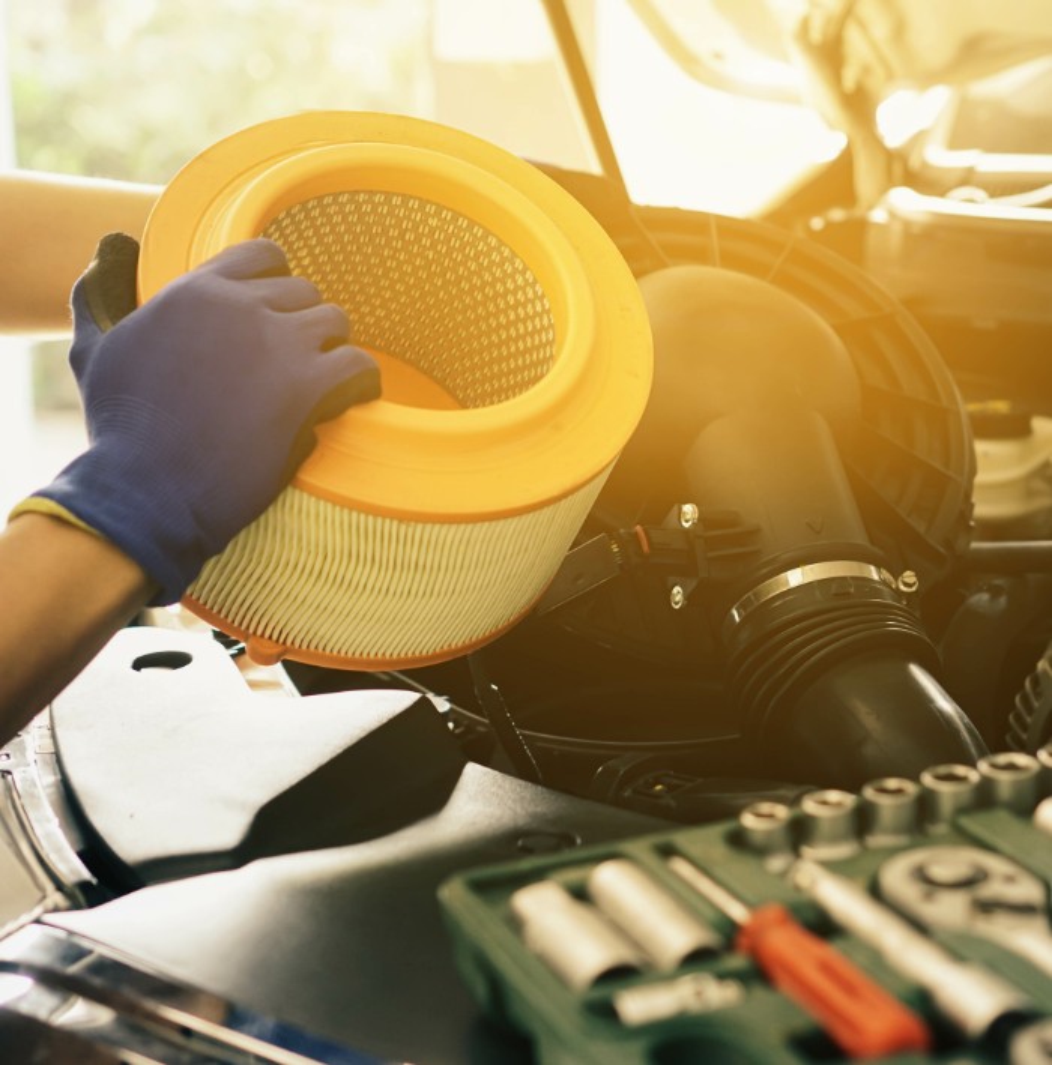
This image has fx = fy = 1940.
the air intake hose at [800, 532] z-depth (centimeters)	100.0
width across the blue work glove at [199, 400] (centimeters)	11.5
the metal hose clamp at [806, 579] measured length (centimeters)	8.3
